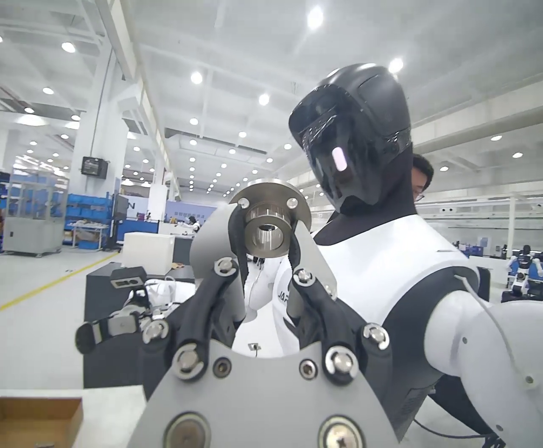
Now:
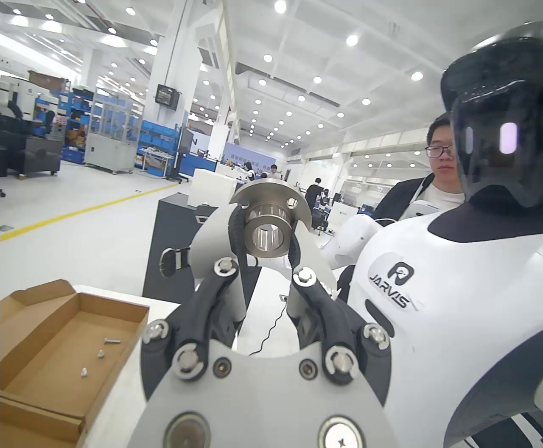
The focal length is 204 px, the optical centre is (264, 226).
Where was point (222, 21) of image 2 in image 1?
[144, 93]
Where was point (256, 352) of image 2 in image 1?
hidden
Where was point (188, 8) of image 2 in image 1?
[108, 84]
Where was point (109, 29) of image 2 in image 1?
[26, 109]
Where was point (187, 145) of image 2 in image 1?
[123, 211]
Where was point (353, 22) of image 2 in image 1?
[261, 85]
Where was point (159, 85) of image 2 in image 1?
[84, 157]
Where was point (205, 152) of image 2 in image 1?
[145, 214]
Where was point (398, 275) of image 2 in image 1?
hidden
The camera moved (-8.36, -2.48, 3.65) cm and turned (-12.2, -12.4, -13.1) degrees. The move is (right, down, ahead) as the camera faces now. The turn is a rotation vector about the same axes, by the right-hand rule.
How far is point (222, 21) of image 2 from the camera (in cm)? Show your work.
Same point in image 1: (144, 93)
Lens distortion: too large to triangulate
Depth ≈ 456.5 cm
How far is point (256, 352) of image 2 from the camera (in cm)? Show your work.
Same point in image 1: hidden, so can't triangulate
Depth ≈ 153.1 cm
